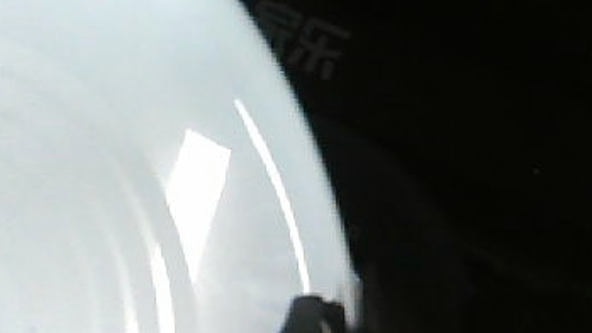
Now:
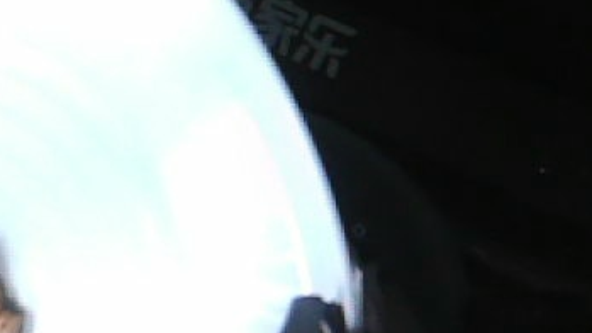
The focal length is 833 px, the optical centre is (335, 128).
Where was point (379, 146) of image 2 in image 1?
[374, 148]
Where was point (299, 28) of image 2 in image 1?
[293, 30]
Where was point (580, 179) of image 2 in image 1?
[575, 179]
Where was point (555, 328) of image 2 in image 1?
[550, 328]
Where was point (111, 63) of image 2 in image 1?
[105, 67]
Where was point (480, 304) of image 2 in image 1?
[476, 304]
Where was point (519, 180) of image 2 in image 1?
[514, 181]
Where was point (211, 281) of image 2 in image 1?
[205, 282]
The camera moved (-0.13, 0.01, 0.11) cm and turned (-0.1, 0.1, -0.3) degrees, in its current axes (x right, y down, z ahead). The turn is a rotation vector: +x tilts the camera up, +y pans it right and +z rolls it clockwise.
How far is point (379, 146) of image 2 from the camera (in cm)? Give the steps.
In image 1: (374, 148)
Lens distortion: small
With the camera's turn undone = (374, 148) rotated by (0.1, -0.1, 0.3) degrees = (372, 147)
Parallax in x = 372 − 379 = -7 px, too small to triangulate
Depth ≈ 21.5 cm
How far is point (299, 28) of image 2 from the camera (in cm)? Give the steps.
In image 1: (293, 30)
Lens distortion: small
With the camera's turn undone = (293, 30) rotated by (0.1, -0.1, 0.3) degrees = (292, 28)
Parallax in x = 292 − 299 = -7 px, too small to triangulate
Depth ≈ 22.6 cm
